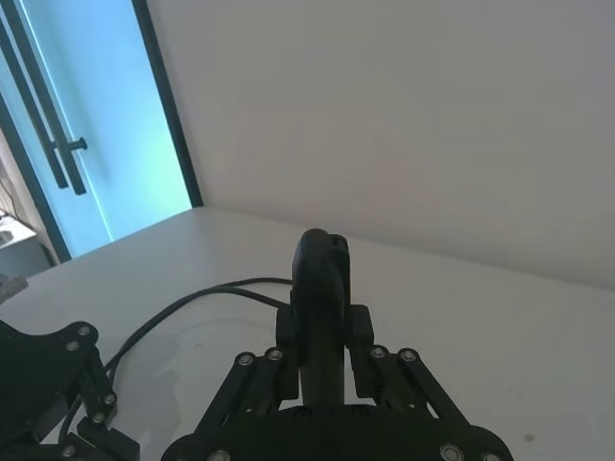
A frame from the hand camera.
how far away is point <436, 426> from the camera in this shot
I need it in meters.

I'd estimate 0.109 m.

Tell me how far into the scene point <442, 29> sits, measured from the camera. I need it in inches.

15.6 in from the camera.

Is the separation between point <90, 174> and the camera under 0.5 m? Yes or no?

no

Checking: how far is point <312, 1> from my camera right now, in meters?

Approximately 0.478 m.

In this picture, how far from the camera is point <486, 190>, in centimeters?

Maybe 43.3 cm.

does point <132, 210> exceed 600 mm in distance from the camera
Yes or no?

yes

